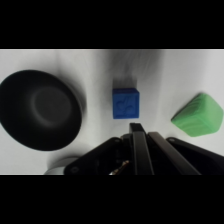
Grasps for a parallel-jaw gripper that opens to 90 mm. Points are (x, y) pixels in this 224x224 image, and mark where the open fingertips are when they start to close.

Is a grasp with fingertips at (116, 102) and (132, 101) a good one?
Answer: No

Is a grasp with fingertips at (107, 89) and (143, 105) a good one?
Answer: Yes

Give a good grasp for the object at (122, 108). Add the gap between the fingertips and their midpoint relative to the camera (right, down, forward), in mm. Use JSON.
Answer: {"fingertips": [[108, 102], [141, 101]], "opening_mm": 75, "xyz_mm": [28, -26, 277]}

